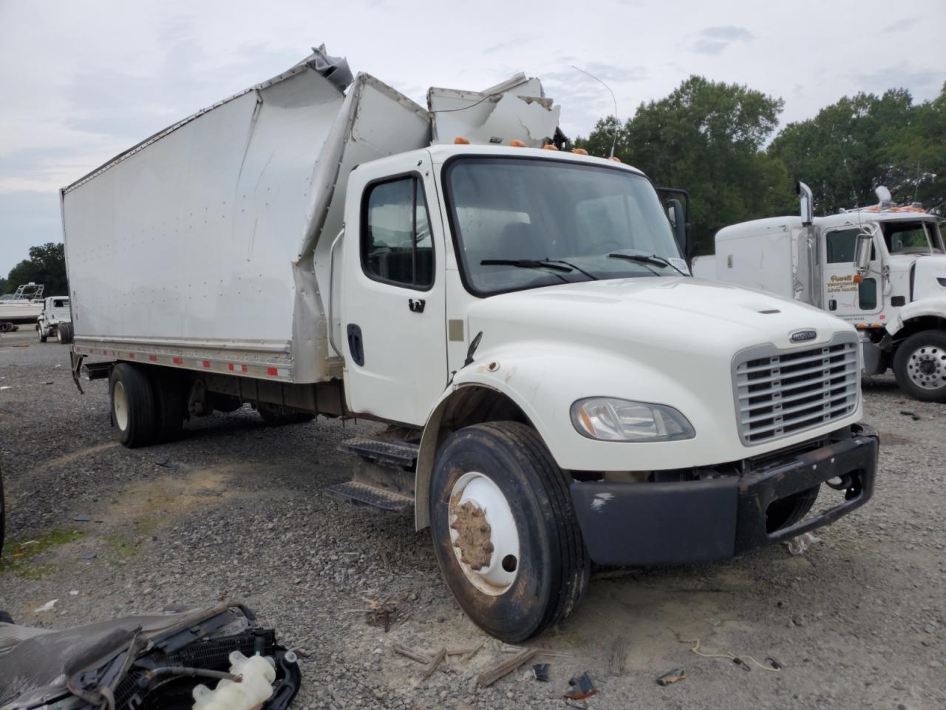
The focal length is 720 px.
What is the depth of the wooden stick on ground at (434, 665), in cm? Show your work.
Edge pixels: (446, 649), (421, 678)
Actual size: about 17.5 cm
Apparent size = sqrt((446 - 421)^2 + (678 - 649)^2) = 38 px
Distance = focal length * actual size / apparent size = 720 * 17.5 / 38 = 331.6 cm
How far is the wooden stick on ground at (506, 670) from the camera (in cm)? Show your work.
Edge pixels: (476, 685), (537, 649)
Actual size: about 32.1 cm
Apparent size = sqrt((537 - 476)^2 + (685 - 649)^2) = 71 px
Distance = focal length * actual size / apparent size = 720 * 32.1 / 71 = 325.5 cm
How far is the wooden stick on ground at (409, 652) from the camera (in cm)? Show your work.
Edge pixels: (391, 646), (430, 662)
Actual size: about 19.6 cm
Apparent size = sqrt((430 - 391)^2 + (662 - 646)^2) = 42 px
Distance = focal length * actual size / apparent size = 720 * 19.6 / 42 = 336.0 cm
